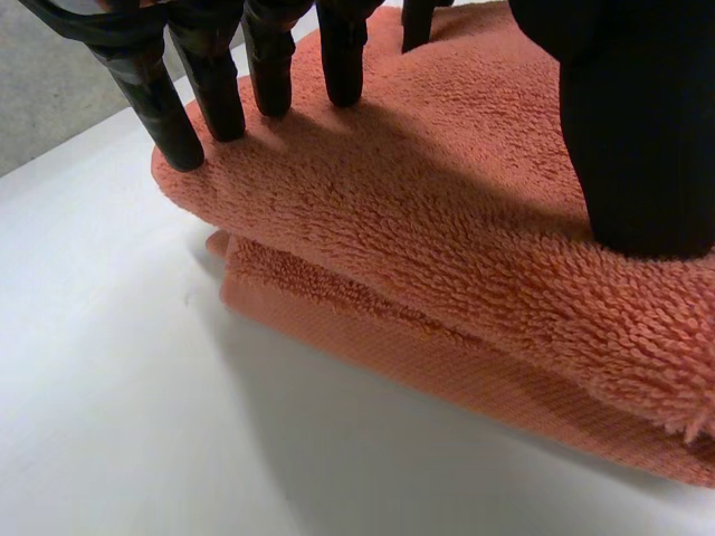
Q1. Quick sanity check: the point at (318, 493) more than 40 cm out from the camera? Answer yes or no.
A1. No

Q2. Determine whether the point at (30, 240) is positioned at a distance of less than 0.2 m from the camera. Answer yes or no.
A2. No

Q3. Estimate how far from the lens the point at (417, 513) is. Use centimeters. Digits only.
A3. 21.8

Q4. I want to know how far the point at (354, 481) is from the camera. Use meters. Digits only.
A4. 0.236

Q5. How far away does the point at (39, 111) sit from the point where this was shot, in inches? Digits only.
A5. 21.7

